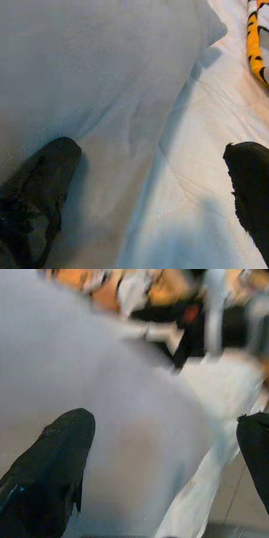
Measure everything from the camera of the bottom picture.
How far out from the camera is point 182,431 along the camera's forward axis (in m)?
0.340

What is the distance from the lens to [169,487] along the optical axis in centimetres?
28.9

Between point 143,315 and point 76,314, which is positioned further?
point 76,314

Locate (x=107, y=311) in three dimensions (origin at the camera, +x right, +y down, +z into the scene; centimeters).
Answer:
(-5.3, -18.0, 45.7)

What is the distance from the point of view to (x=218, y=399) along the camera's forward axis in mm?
409

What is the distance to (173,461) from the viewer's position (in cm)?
30.8

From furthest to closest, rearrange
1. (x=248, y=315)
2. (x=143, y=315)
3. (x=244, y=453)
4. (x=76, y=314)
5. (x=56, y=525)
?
(x=76, y=314) → (x=143, y=315) → (x=248, y=315) → (x=244, y=453) → (x=56, y=525)

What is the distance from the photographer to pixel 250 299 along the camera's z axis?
0.199 m

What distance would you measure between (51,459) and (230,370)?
1.513ft

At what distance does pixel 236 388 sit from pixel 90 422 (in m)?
0.413

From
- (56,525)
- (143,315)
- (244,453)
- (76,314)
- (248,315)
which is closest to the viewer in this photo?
(56,525)

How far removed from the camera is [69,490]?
0.246ft

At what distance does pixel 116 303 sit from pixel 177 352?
26.3 cm

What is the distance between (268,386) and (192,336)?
43.8 cm

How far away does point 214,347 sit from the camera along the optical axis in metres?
0.209

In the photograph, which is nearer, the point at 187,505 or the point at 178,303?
the point at 178,303

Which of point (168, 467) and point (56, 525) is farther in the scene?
point (168, 467)

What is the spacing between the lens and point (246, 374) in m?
0.478

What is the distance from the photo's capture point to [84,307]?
44.4 centimetres

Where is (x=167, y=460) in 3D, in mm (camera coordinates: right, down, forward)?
(44, 76, 306)

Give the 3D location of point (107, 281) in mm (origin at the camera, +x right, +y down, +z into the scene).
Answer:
(-48, -219, 420)

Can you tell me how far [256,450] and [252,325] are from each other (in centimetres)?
15.1

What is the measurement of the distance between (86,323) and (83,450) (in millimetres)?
376
